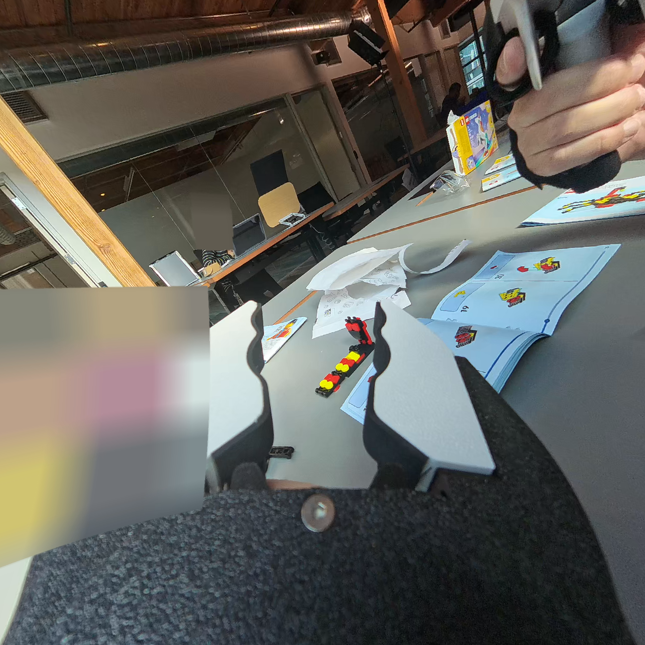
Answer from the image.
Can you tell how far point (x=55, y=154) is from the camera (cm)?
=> 282 cm
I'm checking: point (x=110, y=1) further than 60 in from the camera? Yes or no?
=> yes
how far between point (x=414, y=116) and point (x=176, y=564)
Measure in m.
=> 5.70 m
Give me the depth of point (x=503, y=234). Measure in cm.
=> 37 cm
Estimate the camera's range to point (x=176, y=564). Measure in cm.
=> 4 cm
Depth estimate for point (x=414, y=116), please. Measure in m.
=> 4.42 m
